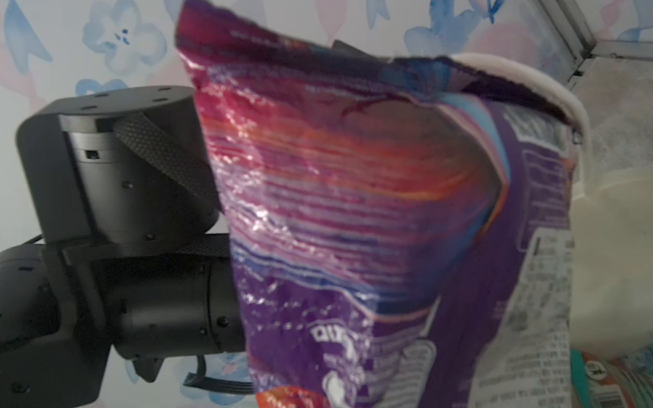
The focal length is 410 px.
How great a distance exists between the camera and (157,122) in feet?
0.541

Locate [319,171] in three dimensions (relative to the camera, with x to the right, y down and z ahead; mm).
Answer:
(-1, -6, 78)

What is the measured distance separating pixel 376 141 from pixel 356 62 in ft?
0.050

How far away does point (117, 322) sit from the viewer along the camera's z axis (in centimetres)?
19.7

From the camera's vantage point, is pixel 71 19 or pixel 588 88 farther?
pixel 588 88

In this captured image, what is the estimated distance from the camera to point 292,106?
0.076 metres

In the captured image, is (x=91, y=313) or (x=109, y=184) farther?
(x=91, y=313)

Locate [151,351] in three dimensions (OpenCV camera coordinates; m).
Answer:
(-0.082, 0.065, 0.203)

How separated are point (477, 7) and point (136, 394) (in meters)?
0.698

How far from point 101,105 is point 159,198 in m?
0.041

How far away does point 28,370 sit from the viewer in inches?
6.98

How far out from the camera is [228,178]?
8.3 cm

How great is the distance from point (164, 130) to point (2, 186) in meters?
0.400

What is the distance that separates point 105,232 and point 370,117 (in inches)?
5.60

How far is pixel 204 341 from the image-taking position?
199 mm

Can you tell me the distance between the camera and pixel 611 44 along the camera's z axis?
0.569 meters

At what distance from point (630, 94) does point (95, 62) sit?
0.623m

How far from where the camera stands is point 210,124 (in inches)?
3.15

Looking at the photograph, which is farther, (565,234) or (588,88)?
(588,88)

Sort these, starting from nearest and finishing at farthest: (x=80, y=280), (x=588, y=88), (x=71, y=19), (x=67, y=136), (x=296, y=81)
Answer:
(x=296, y=81) → (x=67, y=136) → (x=80, y=280) → (x=71, y=19) → (x=588, y=88)

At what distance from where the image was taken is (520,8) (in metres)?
0.582

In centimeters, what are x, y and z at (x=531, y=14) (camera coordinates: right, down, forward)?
(30.2, -26.0, 58.8)

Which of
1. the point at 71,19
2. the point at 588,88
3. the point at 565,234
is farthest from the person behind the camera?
the point at 588,88
